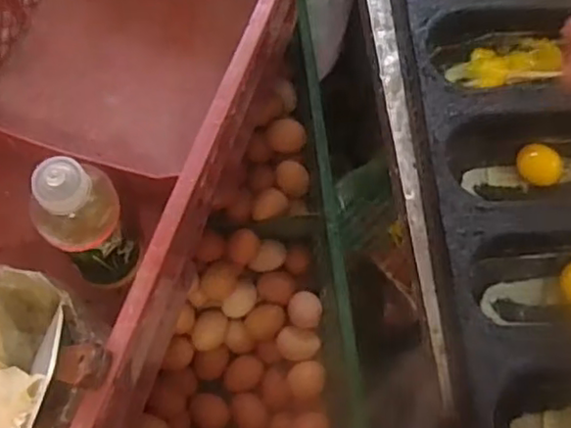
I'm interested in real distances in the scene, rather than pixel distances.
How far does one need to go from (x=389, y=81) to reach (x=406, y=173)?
8.8 cm

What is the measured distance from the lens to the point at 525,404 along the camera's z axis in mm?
513

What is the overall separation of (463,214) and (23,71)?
54.3cm

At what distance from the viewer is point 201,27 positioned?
2.504ft

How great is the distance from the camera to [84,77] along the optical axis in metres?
0.749

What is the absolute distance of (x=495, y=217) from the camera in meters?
0.488

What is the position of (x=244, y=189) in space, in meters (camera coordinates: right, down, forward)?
(-0.056, -0.033, 0.827)

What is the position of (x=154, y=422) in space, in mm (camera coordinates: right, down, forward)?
(-151, 234, 733)

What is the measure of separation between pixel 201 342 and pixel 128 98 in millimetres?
305

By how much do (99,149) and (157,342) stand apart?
0.228 meters

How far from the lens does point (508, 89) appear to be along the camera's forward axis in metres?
0.541

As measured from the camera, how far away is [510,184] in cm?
53.6

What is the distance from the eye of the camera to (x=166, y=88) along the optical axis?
0.745 metres

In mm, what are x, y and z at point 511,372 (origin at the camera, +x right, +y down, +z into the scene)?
(147, 104, 451)

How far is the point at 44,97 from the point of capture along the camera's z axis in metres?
0.735

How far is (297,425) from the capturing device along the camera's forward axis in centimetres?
77.0
